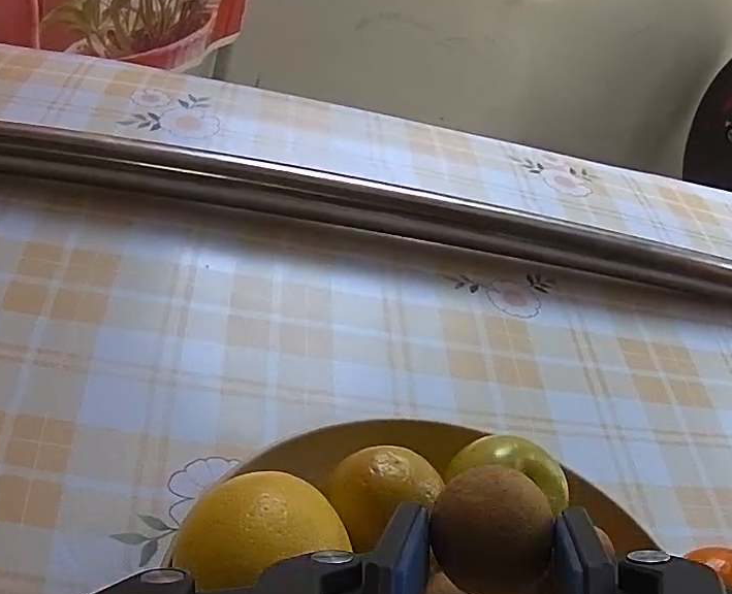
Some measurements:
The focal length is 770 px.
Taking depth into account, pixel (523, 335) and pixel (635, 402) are 7 centimeters apart.
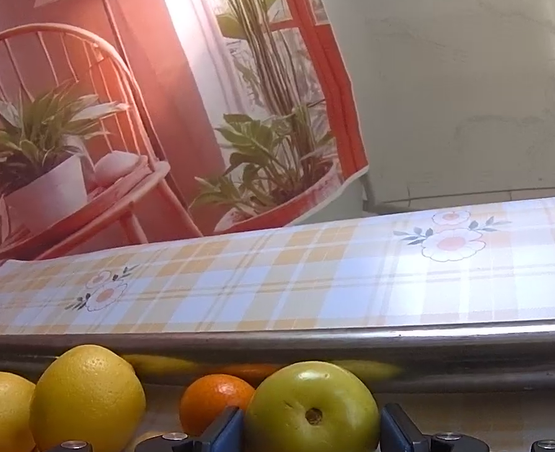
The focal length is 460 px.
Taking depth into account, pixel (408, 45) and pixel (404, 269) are 101 centimeters apart.
